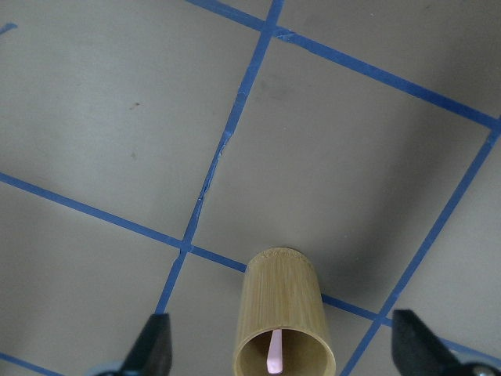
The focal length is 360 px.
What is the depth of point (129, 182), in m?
0.38
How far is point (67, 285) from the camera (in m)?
0.42
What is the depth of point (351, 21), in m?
0.32
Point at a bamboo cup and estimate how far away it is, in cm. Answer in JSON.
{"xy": [280, 291], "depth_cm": 31.6}
